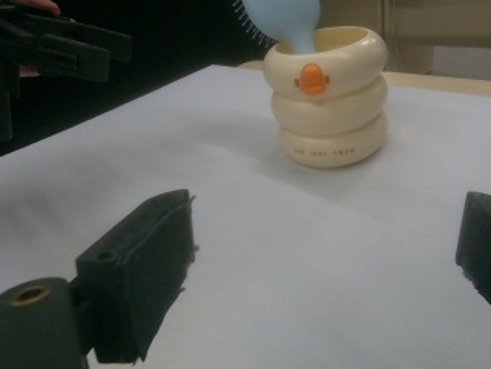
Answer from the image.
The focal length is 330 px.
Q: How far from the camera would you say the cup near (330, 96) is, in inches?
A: About 10 in.
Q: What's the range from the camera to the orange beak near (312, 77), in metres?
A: About 0.24 m.
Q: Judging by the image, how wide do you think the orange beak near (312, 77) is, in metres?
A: About 0.02 m.
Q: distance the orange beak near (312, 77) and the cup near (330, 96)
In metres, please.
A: About 0.02 m.
